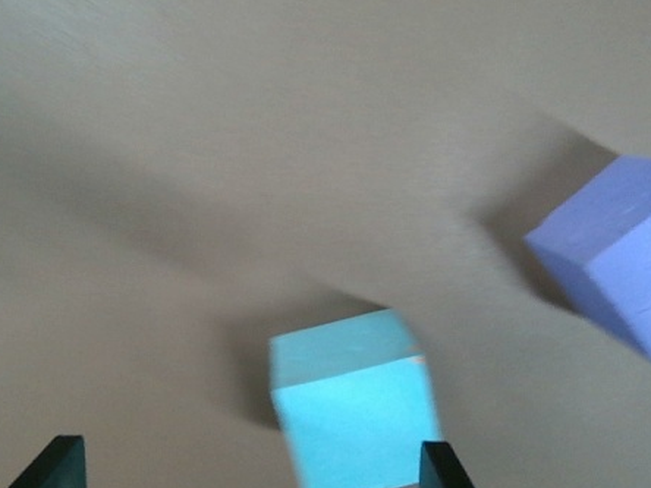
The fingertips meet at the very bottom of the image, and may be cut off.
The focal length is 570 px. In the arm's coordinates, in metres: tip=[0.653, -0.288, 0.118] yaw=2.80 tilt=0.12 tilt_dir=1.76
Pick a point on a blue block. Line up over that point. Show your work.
Blue block: pixel (647, 248)
Spot straight below the gripper: (252, 330)
Error right in the image ≈ 0.155 m
Error up in the image ≈ 0.050 m
Image right, in the arm's axes = (cos(yaw), sin(yaw)) = (cos(2.80), sin(2.80)) = (-0.942, 0.335)
Image up, in the arm's axes = (-sin(yaw), cos(yaw)) = (-0.335, -0.942)
Move = error right × image right + error up × image up = 0.155 × (-0.942, 0.335) + 0.050 × (-0.335, -0.942) = (-0.163, 0.005) m
Goal = tip + move = (0.653, -0.288) + (-0.163, 0.005) = (0.490, -0.283) m
Length of the move = √((-0.163)² + 0.005²) = 0.163 m
Lined up before moving (within 0.02 m)? 0.163 ≥ 0.02, so no
